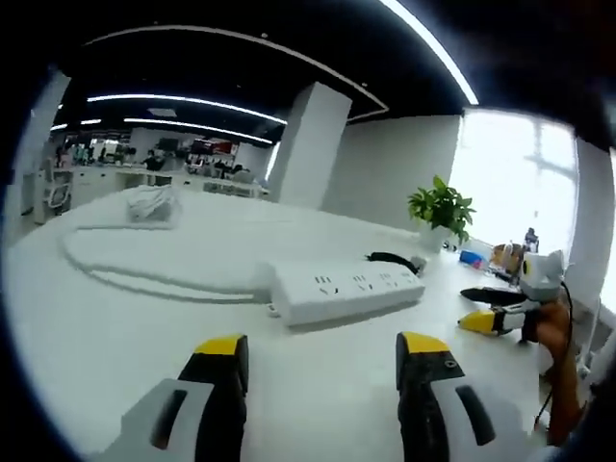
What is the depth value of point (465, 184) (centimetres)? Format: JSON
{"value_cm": 167.2}
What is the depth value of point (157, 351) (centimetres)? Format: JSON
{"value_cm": 8.3}
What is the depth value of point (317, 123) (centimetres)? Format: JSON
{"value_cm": 260.8}
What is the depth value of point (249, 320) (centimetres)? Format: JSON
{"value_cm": 14.5}
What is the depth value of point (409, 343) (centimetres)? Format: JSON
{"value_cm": 8.7}
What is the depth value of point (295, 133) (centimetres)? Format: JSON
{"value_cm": 260.7}
